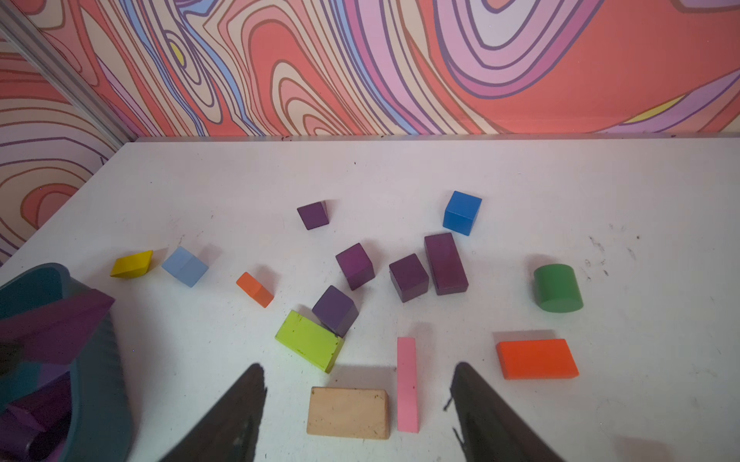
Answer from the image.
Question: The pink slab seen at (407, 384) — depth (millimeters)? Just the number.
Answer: 202

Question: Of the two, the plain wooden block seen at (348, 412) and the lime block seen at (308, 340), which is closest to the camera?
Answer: plain wooden block

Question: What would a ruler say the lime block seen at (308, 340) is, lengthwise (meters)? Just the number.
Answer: 0.063

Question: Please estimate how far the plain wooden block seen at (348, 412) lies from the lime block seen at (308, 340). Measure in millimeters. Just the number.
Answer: 71

